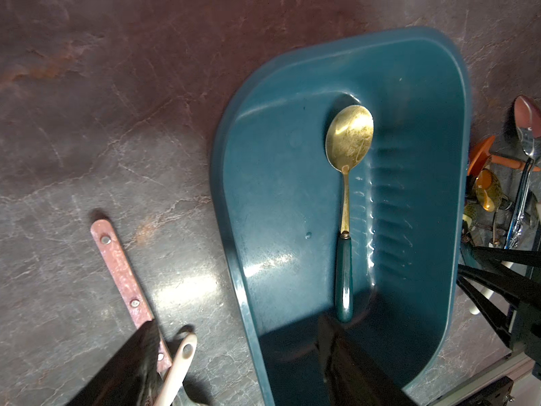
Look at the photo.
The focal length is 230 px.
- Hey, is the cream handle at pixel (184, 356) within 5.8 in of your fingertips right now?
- Yes
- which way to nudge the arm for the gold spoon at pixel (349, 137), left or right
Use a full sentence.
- The gold spoon at pixel (349, 137) lies to the gripper's right.
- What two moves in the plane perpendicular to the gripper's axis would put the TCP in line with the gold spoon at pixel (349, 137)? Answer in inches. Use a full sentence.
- The alignment correction needed for the gold spoon at pixel (349, 137) in the gripper frame is 3.4 in right and 1.9 in up.
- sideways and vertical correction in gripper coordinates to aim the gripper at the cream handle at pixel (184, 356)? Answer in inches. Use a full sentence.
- The sideways and vertical offset from the gripper's axis to the cream handle at pixel (184, 356) is 1.7 in left and 3.6 in down.
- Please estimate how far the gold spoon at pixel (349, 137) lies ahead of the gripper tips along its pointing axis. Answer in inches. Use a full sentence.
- Along the gripper's pointing direction, the gold spoon at pixel (349, 137) lies ahead of the fingertips by 4.7 in.
